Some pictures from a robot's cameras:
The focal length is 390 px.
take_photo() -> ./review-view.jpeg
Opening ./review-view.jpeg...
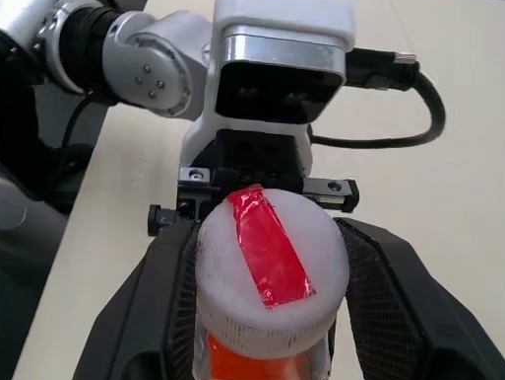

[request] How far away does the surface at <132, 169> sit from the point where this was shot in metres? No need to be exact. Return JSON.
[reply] {"answer_m": 0.35}
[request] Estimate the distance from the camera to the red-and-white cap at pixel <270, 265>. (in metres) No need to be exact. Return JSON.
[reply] {"answer_m": 0.09}
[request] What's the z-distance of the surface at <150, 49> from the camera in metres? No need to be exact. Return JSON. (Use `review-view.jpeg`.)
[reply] {"answer_m": 0.23}
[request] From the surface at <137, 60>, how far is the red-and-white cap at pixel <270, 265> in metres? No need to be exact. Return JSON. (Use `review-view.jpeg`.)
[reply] {"answer_m": 0.19}
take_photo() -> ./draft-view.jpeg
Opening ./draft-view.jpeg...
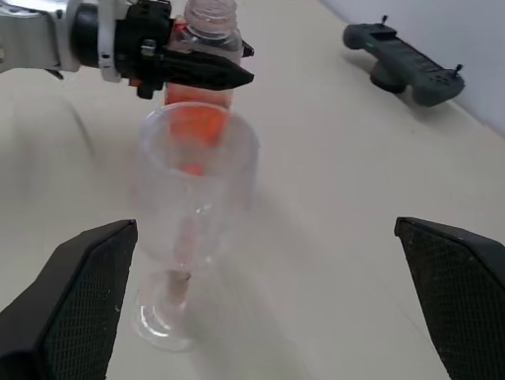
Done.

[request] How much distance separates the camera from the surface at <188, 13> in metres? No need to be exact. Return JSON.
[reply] {"answer_m": 0.31}
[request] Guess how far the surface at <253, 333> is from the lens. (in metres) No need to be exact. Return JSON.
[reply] {"answer_m": 0.30}
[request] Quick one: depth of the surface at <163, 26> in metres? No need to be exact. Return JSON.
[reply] {"answer_m": 0.30}
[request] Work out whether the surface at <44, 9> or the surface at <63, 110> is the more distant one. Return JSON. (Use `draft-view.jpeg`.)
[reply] {"answer": "surface at <63, 110>"}
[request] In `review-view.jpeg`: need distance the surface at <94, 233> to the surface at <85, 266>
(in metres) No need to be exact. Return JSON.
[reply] {"answer_m": 0.03}
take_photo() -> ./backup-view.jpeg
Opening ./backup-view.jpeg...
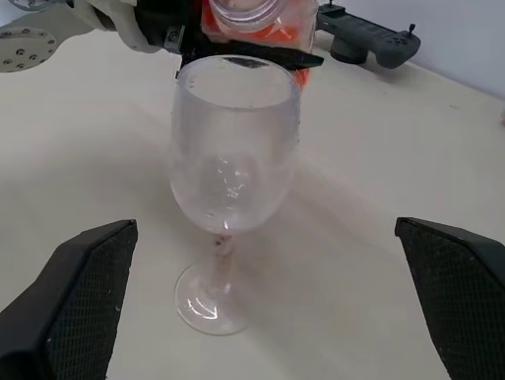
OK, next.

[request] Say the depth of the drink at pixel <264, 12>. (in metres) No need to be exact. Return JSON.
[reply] {"answer_m": 0.21}
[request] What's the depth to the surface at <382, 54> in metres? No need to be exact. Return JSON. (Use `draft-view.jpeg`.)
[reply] {"answer_m": 0.63}
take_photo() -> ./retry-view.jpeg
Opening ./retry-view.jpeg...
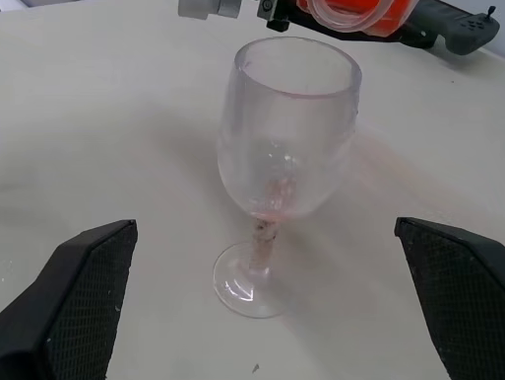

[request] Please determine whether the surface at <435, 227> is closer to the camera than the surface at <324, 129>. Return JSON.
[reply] {"answer": true}
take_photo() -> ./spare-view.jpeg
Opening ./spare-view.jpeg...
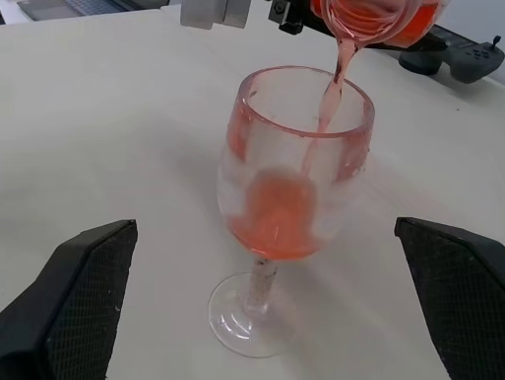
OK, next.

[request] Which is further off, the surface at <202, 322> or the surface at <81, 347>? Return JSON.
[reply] {"answer": "surface at <202, 322>"}
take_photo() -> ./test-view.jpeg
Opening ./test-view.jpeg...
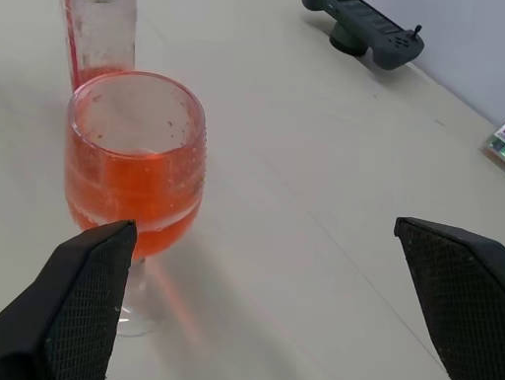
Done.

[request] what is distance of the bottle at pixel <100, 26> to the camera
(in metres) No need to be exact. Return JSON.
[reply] {"answer_m": 0.28}
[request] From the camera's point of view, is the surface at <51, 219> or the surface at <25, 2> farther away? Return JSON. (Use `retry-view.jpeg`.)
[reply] {"answer": "surface at <25, 2>"}
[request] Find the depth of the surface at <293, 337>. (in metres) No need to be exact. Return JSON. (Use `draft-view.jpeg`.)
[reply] {"answer_m": 0.30}
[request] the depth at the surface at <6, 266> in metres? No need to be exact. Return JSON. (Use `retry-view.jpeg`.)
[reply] {"answer_m": 0.27}
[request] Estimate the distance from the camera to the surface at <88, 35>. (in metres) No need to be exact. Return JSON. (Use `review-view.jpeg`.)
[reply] {"answer_m": 0.25}
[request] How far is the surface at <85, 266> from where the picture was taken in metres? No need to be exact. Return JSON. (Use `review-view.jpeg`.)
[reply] {"answer_m": 0.28}
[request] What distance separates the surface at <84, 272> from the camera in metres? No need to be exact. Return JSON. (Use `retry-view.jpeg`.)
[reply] {"answer_m": 0.07}
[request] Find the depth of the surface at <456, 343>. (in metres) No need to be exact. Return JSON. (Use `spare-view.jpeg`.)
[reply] {"answer_m": 0.08}
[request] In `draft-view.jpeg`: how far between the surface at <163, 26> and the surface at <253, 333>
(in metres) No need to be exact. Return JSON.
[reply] {"answer_m": 0.25}
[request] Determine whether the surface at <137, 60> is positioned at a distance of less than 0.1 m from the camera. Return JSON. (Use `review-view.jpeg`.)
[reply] {"answer": false}
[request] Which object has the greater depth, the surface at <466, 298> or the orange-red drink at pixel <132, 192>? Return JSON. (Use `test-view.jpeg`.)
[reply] {"answer": "orange-red drink at pixel <132, 192>"}
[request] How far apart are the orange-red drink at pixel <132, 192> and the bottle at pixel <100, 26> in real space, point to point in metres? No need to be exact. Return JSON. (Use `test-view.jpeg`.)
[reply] {"answer_m": 0.18}
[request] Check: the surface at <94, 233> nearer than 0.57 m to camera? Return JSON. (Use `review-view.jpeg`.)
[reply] {"answer": true}
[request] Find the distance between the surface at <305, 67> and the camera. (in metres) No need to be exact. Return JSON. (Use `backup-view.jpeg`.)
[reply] {"answer_m": 0.24}
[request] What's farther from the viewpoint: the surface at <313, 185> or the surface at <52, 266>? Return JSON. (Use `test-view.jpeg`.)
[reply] {"answer": "surface at <313, 185>"}
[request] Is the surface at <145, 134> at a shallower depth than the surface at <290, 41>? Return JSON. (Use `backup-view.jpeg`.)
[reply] {"answer": false}
